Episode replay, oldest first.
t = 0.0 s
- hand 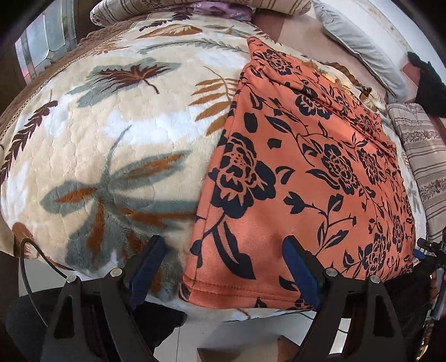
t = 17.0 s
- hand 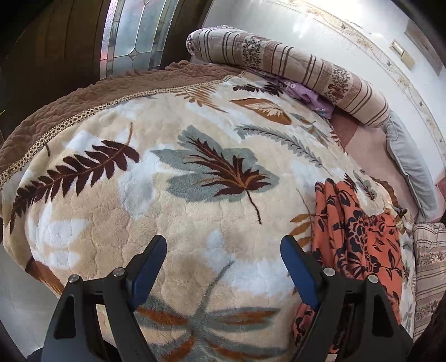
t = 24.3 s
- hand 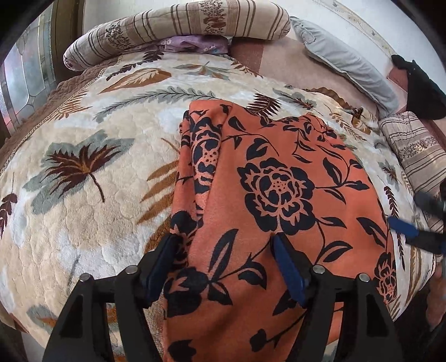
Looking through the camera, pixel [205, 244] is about 0.09 m away.
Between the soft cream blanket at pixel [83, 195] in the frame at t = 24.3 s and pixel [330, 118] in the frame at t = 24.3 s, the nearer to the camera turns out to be the soft cream blanket at pixel [83, 195] in the frame at t = 24.3 s.
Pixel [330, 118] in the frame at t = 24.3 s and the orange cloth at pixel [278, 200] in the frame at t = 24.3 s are 0.43 m apart.
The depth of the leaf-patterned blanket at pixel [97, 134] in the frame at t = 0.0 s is 0.12 m.
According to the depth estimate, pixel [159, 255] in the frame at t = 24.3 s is 0.08 m from the camera.
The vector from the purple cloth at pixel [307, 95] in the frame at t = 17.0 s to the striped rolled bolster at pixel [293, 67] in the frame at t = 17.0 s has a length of 0.10 m.
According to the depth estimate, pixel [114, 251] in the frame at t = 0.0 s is 0.10 m from the camera.
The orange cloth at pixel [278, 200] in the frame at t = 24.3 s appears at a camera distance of 0.12 m.
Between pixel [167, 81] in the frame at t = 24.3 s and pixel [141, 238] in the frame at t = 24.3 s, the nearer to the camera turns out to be pixel [141, 238] in the frame at t = 24.3 s.
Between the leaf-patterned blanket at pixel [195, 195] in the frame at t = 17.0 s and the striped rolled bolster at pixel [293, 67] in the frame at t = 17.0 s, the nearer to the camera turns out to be the leaf-patterned blanket.
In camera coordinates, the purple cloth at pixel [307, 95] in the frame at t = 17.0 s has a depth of 0.44 m.
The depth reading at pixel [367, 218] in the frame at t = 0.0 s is 0.16 m.
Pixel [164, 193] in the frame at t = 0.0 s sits 0.12 m from the camera.
